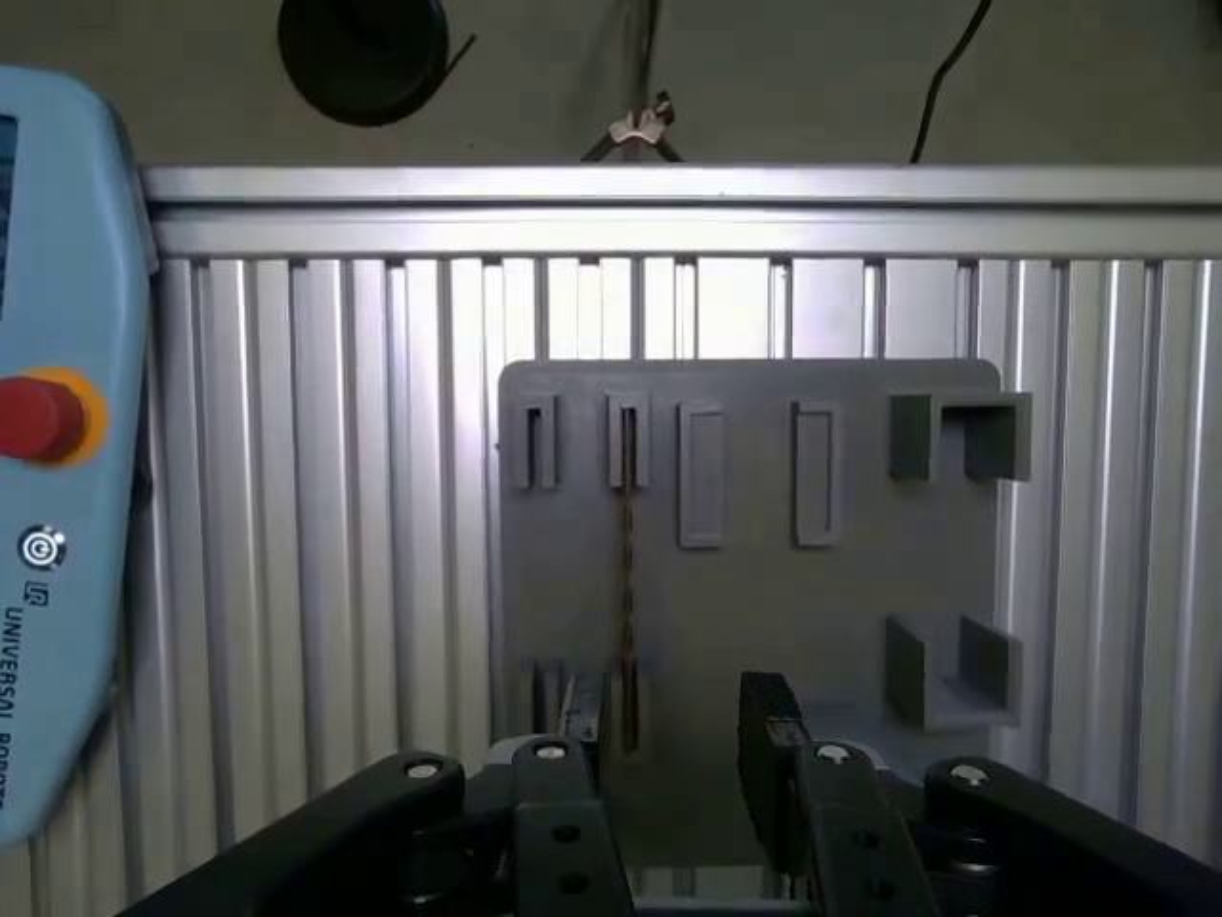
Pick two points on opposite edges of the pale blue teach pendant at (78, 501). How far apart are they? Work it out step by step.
True size ~ 25.5 cm
Edges: (78, 83), (78, 761)
Size in pixels = 761 - 83 = 678 px
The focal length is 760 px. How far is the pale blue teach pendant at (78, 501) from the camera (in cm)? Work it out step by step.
Depth = focal length * true size / size in pixels = 760 * 25.5 / 678 = 28.6 cm
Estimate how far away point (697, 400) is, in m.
0.305
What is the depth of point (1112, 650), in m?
0.326
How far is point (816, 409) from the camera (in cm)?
30.1
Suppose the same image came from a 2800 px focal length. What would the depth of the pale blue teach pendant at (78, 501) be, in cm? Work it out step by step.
Depth = focal length * true size / size in pixels = 2800 * 25.5 / 678 = 105.3 cm
